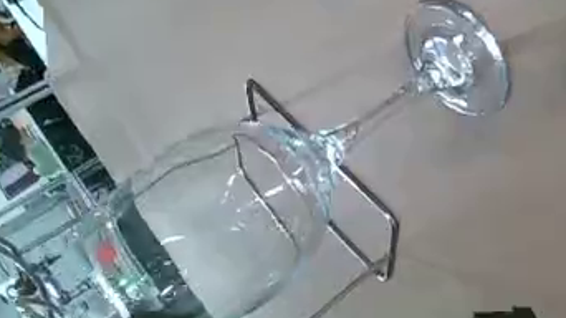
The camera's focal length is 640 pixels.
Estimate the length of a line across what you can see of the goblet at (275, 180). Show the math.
Physical span ~ 19.7 cm
Opposite edges: (121, 298), (483, 23)
Span in pixels = sqrt((483 - 121)**2 + (298 - 23)**2) = 455 px
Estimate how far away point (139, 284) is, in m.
0.233
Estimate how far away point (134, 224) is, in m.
0.240
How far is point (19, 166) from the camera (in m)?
6.011
